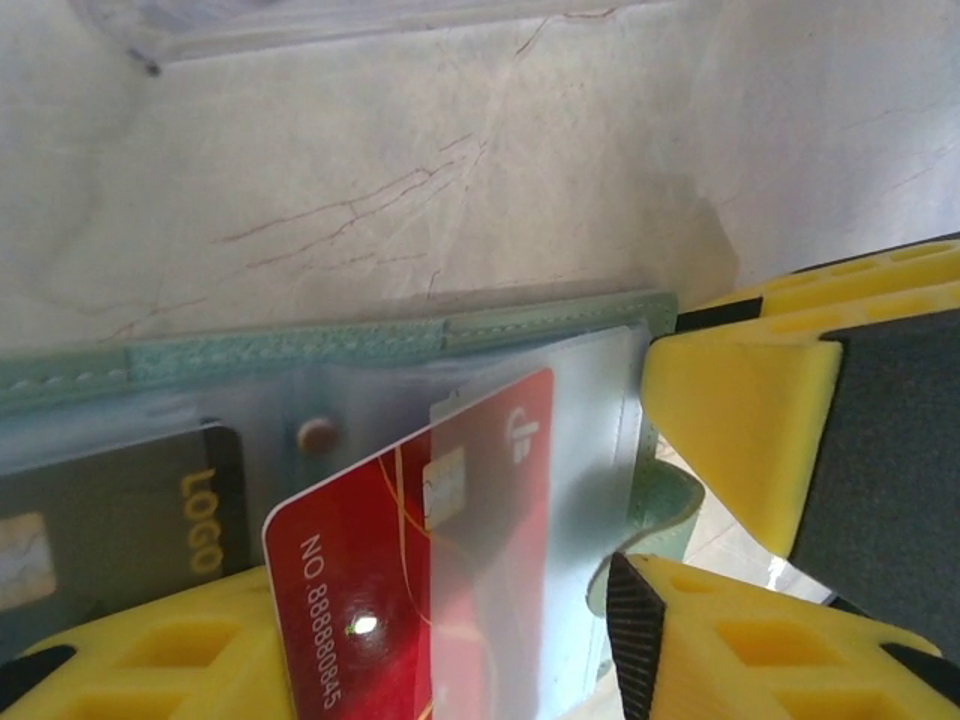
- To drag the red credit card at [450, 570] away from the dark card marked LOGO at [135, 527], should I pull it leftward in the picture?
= no
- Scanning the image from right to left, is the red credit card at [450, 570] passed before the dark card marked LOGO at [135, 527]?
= yes
